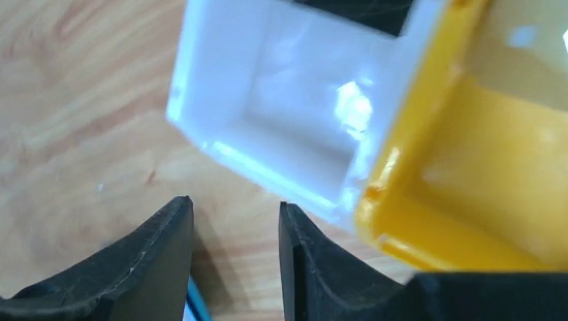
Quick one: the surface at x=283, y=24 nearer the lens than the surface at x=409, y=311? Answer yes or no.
No

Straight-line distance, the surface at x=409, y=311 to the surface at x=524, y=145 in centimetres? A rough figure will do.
24

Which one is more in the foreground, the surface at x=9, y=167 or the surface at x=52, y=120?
surface at x=52, y=120

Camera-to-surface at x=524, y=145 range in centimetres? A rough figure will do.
24

